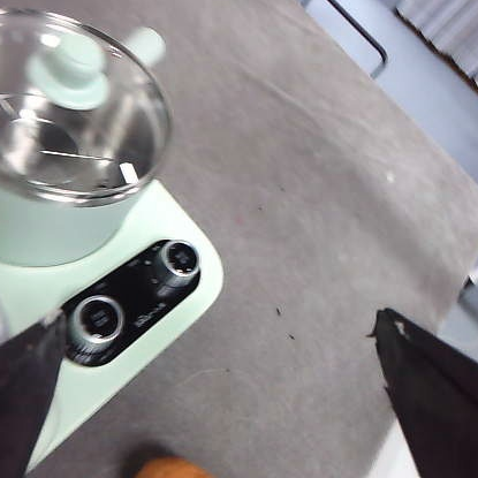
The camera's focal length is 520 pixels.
**Question:** For the knob at x=98, y=317, is its width over 0.057 m?
A) No
B) Yes
**Answer:** A

**Question:** how far is the lid at x=69, y=106 from the knob at x=98, y=317 in real life
A) 0.033 m
B) 0.068 m
C) 0.139 m
D) 0.285 m
**Answer:** C

